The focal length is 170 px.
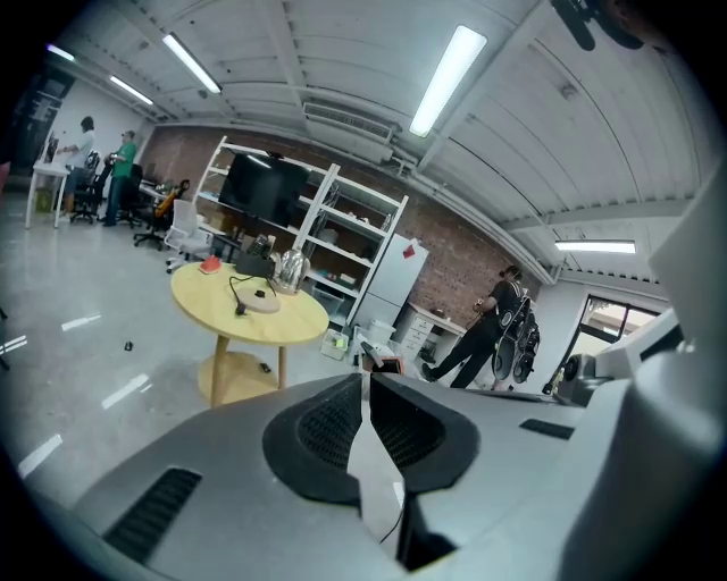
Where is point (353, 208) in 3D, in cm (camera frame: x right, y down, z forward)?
(-16.7, -129.5, 260.2)

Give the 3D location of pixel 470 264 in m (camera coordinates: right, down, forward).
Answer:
(1.980, -0.440, 2.876)

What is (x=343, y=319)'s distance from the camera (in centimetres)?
232.9

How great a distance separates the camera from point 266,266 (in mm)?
763

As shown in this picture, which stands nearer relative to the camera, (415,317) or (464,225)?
(415,317)

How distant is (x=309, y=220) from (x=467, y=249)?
2.701m

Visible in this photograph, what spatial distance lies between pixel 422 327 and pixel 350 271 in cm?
140.2

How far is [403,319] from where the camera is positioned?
102.53 inches

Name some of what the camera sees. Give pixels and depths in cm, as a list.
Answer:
- kettle (292, 271): 71.8 cm

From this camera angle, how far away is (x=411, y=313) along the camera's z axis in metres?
2.475

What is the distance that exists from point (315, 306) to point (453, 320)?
3008 millimetres

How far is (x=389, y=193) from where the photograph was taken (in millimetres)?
2604

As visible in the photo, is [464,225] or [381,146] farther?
[464,225]

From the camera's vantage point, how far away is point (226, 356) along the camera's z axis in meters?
0.694

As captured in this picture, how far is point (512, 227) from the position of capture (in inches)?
93.62

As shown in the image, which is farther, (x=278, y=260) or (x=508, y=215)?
(x=508, y=215)

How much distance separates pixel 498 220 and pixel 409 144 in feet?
7.199

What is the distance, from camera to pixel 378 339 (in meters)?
2.061
